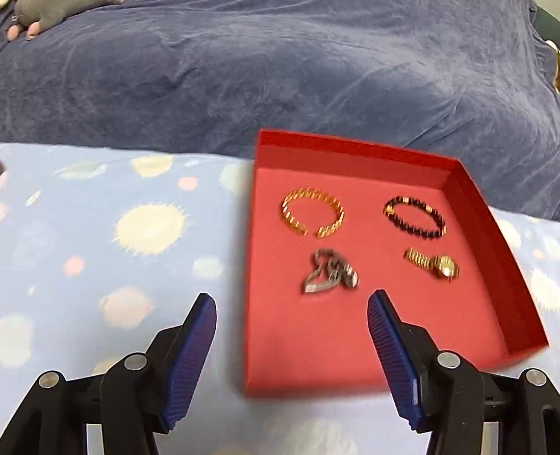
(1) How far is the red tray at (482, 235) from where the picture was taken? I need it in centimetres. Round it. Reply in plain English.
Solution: Its depth is about 28 centimetres.
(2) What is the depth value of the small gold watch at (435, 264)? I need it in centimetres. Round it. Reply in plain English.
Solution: 27 centimetres.
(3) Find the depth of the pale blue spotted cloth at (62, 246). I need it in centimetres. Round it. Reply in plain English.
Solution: 23 centimetres from the camera.
